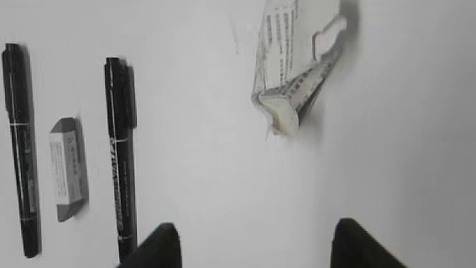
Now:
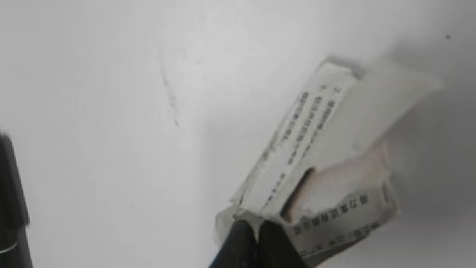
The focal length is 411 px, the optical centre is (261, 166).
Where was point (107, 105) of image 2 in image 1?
[196, 43]
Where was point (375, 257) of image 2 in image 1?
[354, 132]
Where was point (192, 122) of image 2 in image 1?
[245, 50]
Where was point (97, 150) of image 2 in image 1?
[187, 72]
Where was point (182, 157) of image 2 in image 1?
[238, 73]
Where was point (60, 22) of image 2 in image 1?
out of view
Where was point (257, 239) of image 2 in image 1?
on the gripper
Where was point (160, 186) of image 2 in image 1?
[224, 93]
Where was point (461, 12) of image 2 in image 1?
out of view
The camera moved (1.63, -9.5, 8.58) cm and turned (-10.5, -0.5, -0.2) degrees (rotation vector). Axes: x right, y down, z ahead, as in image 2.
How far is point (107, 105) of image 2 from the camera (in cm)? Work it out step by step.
Same point in image 1: (196, 43)
Lens distortion: small
Corrected for the turn = (196, 43) rotated by (10.5, 0.5, 0.2) degrees = (195, -45)
Shift in y = -45 - 105 = -150 px
Pixels from centre = -45 - 166 = -211 px
Depth = (focal length · move down - pixels from centre · move ahead) / shift = (411 · (-9.5) - (-211) · 8.58) / (-150) = (-3904.5 - (-1810.38)) / (-150) = -2094.12 / (-150) = 14.0 cm
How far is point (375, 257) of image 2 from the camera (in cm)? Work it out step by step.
Same point in image 1: (354, 132)
Lens distortion: small
Corrected for the turn = (354, 132) rotated by (10.5, 0.5, 0.2) degrees = (361, 54)
Shift in y = 54 - 257 = -203 px
Pixels from centre = 54 - 166 = -112 px
Depth = (focal length · move down - pixels from centre · move ahead) / shift = (411 · (-9.5) - (-112) · 8.58) / (-203) = (-3904.5 - (-960.96)) / (-203) = -2943.54 / (-203) = 14.5 cm
